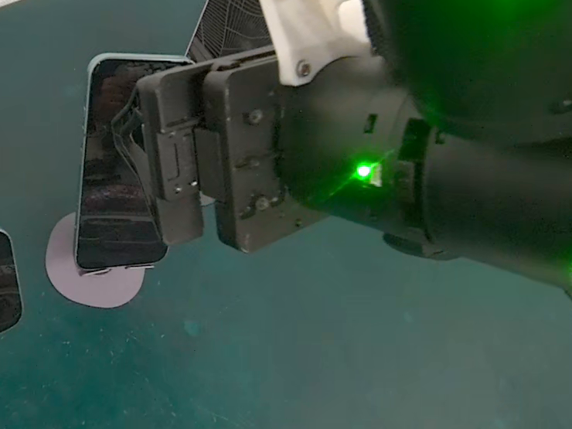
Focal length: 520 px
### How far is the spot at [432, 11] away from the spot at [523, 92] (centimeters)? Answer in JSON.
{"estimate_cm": 2.2}

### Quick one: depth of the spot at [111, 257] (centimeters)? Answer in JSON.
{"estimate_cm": 35.4}

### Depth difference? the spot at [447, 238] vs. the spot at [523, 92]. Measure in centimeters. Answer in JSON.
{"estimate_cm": 5.4}

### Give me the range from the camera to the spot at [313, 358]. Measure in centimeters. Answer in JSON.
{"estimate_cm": 45.8}

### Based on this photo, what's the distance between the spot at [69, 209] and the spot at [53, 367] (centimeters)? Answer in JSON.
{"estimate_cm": 13.0}

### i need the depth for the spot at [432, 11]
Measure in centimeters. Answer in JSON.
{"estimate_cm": 10.6}

